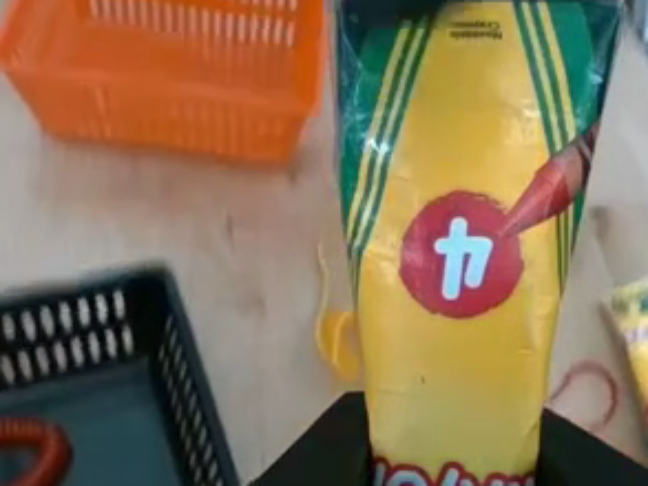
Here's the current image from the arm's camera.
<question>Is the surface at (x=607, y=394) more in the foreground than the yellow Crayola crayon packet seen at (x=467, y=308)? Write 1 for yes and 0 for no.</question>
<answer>0</answer>
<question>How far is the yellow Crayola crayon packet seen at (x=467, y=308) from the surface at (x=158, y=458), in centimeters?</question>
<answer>23.9cm</answer>
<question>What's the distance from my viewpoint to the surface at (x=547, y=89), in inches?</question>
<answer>3.3in</answer>
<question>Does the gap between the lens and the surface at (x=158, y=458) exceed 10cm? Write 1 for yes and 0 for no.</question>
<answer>1</answer>
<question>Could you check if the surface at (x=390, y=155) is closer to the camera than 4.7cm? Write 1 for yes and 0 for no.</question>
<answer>0</answer>
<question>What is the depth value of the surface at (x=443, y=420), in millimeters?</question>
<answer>84mm</answer>
